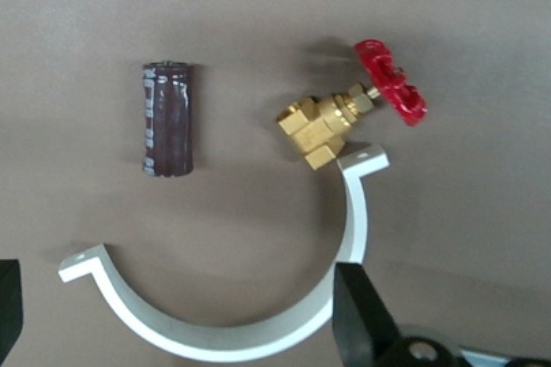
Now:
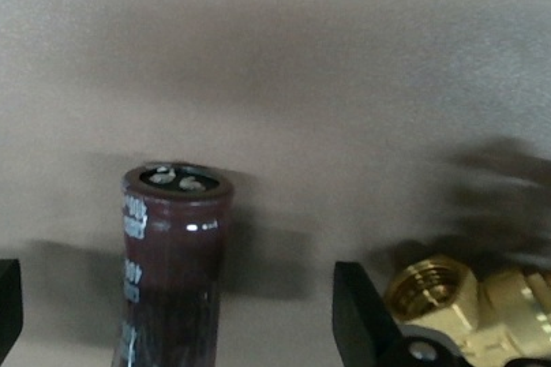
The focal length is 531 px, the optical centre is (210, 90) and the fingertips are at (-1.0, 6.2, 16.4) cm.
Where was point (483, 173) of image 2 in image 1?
[321, 56]
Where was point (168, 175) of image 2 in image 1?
[163, 63]
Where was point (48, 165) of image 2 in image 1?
[103, 67]
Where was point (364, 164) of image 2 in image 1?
[260, 55]
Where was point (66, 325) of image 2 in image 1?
[117, 150]
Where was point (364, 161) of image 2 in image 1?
[260, 54]
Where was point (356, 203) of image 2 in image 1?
[258, 77]
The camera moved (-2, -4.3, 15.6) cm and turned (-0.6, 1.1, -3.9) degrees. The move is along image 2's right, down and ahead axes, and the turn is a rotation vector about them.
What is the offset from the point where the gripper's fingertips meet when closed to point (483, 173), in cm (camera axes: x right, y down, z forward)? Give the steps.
Same point in image 1: (321, 56)
Lens distortion: small
With the camera's turn undone = (321, 56) rotated by (0.6, -1.1, 3.9) degrees = (313, 58)
Parallax in x = 313 − 483 = -170 px
Pixels from centre = 313 − 210 = 103 px
Depth = (focal length × move right − pixels from centre × move ahead) / parallax = (531 × (-2) − 103 × 15.6) / (-170) = (-1062 − 1606.8) / (-170) = -2668.8 / (-170) = 15.7 cm
Right of the camera = (x − centre x) × depth / focal length = (483 − 210) × 15.7 / 531 = 8.1 cm
Down from the camera = (y − centre y) × depth / focal length = (173 − 90) × 15.7 / 531 = 2.5 cm
Offset = (right, down, depth) − fingertips = (8.1, 2.5, 15.7) − (-1.0, 6.2, 16.4) = (9.1, -3.7, -0.7) cm
Between the fingers? no
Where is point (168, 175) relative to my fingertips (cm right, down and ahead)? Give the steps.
Same point in image 1: (163, 63)
Lens distortion: small
With the camera's turn undone = (163, 63) rotated by (0.6, -1.1, 3.9) degrees = (155, 54)
Parallax in y = 54 − 175 = -121 px
Pixels from centre = 54 − 90 = -36 px
Depth = (focal length × move down − pixels from centre × move ahead) / parallax = (531 × (-4.3) − (-36) × 15.6) / (-121) = (-2283.3 − (-561.6)) / (-121) = -1721.7 / (-121) = 14.2 cm
Right of the camera = (x − centre x) × depth / focal length = (168 − 210) × 14.2 / 531 = -1.1 cm
Down from the camera = (y − centre y) × depth / focal length = (175 − 90) × 14.2 / 531 = 2.3 cm
Offset = (right, down, depth) − fingertips = (-1.1, 2.3, 14.2) − (-1.0, 6.2, 16.4) = (-0.1, -3.9, -2.2) cm
Between the fingers? no
